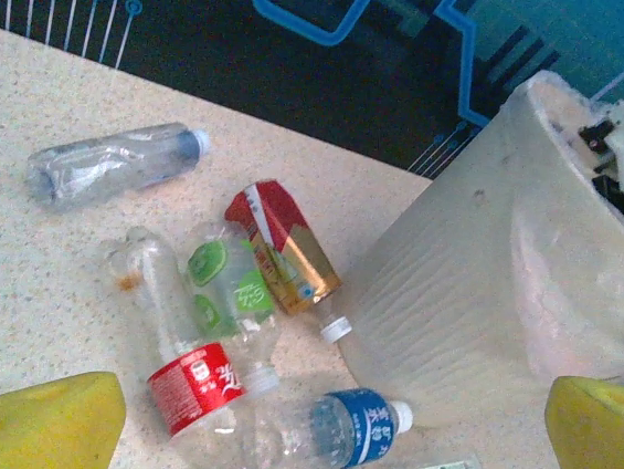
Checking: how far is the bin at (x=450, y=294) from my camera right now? roughly 13.8 inches
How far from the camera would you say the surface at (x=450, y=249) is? roughly 13.9 inches
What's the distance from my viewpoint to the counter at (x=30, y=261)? roughly 14.0 inches
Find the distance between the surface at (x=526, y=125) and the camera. roughly 12.0 inches
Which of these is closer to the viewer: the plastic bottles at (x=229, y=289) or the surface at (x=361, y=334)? the plastic bottles at (x=229, y=289)
